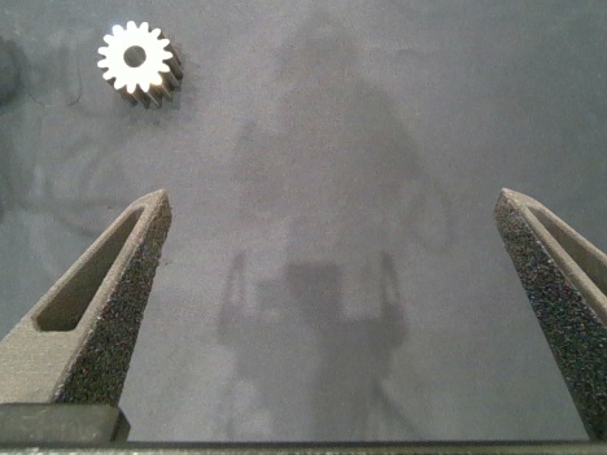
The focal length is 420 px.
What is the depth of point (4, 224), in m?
0.302
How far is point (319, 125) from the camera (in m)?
0.309
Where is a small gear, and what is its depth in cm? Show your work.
Position in the image: (139, 65)
Opposite edges: (117, 90), (164, 38)
Size in the image = sqrt((164 - 117)**2 + (90 - 38)**2) = 70 px
Actual size ~ 4.7 cm
Depth = focal length * actual size / size in the image = 420 * 4.7 / 70 = 28.2 cm
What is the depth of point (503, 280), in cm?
30.3
